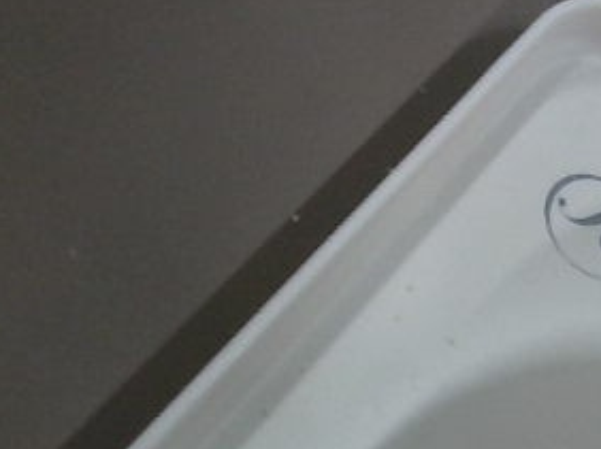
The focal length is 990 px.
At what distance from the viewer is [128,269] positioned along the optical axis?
0.581 feet

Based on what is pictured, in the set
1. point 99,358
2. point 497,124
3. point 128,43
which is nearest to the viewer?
point 99,358

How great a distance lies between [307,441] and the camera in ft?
0.58

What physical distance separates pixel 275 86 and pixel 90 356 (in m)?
0.07

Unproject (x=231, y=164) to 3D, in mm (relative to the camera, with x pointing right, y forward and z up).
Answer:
(-13, 191, 11)

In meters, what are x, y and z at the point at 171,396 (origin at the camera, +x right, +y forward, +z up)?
(-0.022, 0.173, -0.030)

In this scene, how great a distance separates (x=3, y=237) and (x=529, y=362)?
0.10 metres

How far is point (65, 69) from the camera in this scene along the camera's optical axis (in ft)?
0.60

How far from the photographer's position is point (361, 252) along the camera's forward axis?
7.45 inches

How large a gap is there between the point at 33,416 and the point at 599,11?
150 millimetres

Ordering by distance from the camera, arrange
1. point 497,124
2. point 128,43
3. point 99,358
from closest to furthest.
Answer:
point 99,358
point 128,43
point 497,124

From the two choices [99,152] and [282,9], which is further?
[282,9]

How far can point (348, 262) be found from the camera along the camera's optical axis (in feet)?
0.61

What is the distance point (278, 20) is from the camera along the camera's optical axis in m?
0.20

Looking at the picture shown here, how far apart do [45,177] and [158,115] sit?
24 millimetres

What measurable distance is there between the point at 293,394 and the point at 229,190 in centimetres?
4.0

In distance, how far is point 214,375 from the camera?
164mm

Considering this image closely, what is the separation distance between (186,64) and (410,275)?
0.192 feet

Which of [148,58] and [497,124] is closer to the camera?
[148,58]

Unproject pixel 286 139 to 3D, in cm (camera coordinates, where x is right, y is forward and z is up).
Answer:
(-0.2, 19.8, 1.6)

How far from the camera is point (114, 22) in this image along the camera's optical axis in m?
0.19

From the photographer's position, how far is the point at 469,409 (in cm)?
19.3

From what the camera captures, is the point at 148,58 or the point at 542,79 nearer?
the point at 148,58
